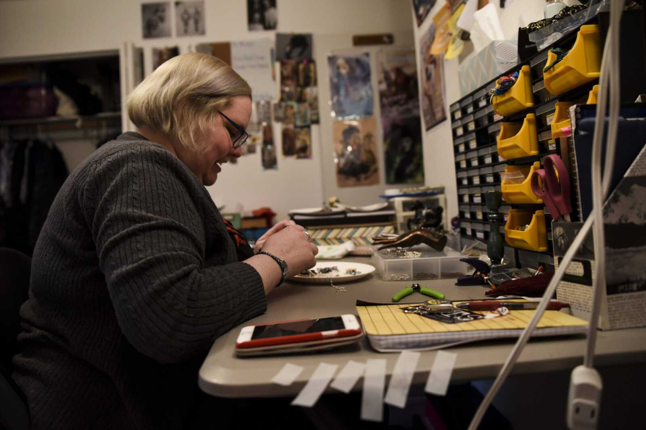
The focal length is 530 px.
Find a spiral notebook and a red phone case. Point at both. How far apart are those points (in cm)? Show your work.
Spiral notebook: pixel (448, 334), depth ≈ 59.3 cm
Red phone case: pixel (295, 336), depth ≈ 60.4 cm
Offset across the image ≈ 17.1 cm
Depth offset = 60.4 − 59.3 = 1.1 cm
Total distance = √(offset across the image² + depth offset²) = √(17.1² + 1.1²) = 17.1 cm
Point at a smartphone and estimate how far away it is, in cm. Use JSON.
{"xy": [299, 332], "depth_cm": 63.0}
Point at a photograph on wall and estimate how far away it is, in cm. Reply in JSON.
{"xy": [431, 82], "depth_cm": 201.8}
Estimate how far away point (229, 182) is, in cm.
290.1
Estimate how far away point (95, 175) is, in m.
0.758
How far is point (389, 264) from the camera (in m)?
1.028
